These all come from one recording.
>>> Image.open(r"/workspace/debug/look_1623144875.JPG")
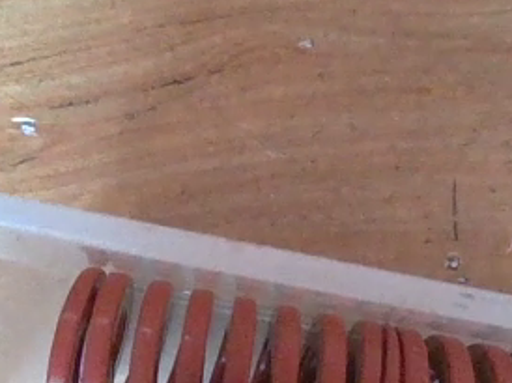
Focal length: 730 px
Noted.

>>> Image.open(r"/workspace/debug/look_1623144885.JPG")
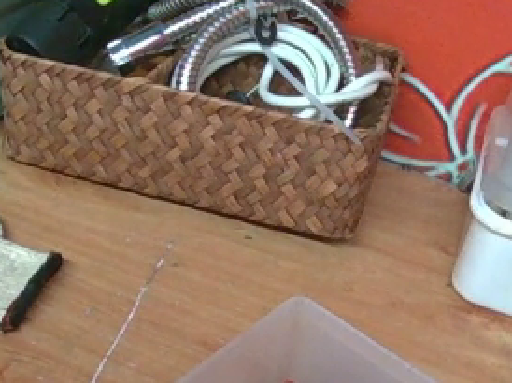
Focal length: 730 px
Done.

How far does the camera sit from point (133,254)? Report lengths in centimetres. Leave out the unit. 46.6
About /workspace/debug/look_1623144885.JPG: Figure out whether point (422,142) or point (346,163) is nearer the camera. point (346,163)
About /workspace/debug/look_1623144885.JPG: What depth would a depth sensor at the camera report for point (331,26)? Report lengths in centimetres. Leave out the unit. 49.8
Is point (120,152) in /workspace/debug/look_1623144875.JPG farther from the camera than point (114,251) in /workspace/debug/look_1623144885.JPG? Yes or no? no
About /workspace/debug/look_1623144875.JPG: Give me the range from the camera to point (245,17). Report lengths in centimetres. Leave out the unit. 14.7
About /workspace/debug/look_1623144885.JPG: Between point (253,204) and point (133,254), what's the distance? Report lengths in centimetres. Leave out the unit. 8.6
